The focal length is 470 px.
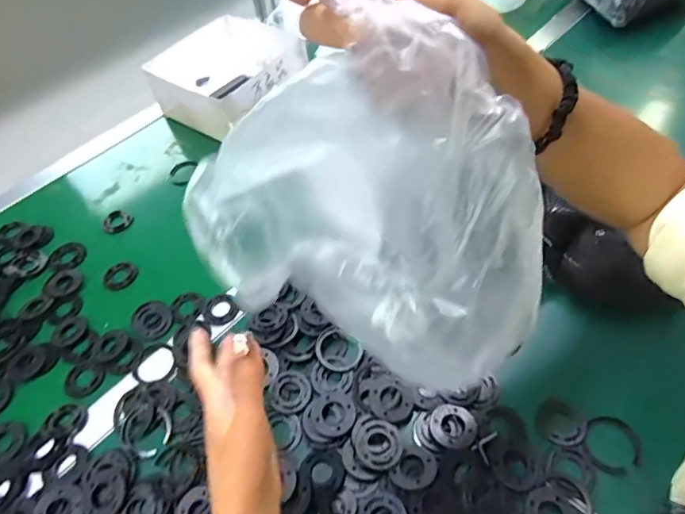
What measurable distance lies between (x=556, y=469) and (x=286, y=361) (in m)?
0.28

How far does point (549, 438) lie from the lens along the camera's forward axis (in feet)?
1.44

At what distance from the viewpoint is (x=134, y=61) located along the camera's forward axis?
183.5 centimetres

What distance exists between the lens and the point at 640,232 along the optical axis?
372 mm

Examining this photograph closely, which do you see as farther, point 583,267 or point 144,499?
point 583,267

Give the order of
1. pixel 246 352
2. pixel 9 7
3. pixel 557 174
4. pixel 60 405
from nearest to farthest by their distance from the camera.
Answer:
pixel 246 352 < pixel 557 174 < pixel 60 405 < pixel 9 7

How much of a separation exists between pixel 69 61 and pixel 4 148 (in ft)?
1.39

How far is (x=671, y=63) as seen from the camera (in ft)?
2.91

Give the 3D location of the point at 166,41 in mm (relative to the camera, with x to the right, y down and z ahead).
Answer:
(-662, -811, 1779)

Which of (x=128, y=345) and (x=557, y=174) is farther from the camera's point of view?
(x=128, y=345)

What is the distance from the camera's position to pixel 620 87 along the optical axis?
902 millimetres

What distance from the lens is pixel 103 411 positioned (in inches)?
19.93

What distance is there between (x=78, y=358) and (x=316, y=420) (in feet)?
0.97

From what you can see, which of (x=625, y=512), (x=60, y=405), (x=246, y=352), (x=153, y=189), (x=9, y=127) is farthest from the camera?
(x=9, y=127)

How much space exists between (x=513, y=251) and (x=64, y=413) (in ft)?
1.62

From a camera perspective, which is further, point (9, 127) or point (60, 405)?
point (9, 127)

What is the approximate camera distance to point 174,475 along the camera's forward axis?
1.477ft

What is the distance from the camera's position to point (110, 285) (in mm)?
619

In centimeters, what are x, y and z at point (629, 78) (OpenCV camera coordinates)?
(54.8, -34.2, 89.3)

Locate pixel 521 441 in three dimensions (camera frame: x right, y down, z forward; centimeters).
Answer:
(16.7, 17.2, 43.8)

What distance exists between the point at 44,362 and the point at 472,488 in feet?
1.59

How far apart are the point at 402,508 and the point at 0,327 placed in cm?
52.5

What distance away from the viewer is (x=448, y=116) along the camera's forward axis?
21.4 cm
